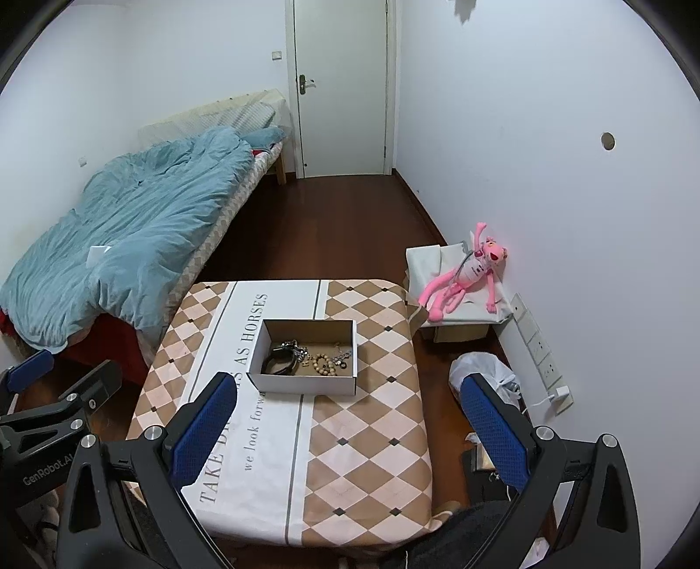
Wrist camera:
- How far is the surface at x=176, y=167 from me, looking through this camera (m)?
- about 1.397m
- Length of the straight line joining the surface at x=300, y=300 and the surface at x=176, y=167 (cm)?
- about 156.9cm
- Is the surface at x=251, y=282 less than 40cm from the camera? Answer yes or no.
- no
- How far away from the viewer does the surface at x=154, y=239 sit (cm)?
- about 60.6cm
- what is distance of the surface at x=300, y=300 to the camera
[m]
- about 0.629m
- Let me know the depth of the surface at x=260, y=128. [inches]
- about 74.1in
